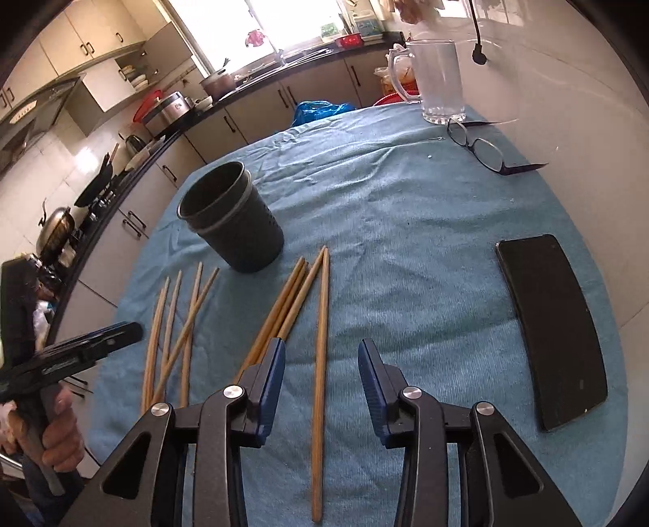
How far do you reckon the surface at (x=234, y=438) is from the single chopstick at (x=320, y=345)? 5.2 in
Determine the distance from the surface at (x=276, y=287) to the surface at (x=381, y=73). 45.4 in
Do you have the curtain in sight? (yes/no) no
